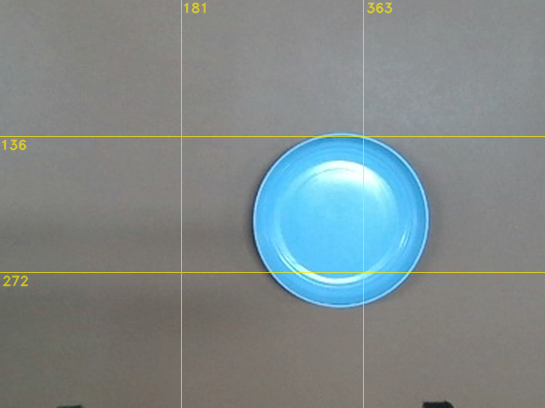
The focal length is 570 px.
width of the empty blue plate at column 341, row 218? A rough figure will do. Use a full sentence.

The breadth of the empty blue plate at column 341, row 218 is about 20 cm.

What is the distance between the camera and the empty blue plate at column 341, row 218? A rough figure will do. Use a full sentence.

In this image, the depth of the empty blue plate at column 341, row 218 is roughly 66 cm.

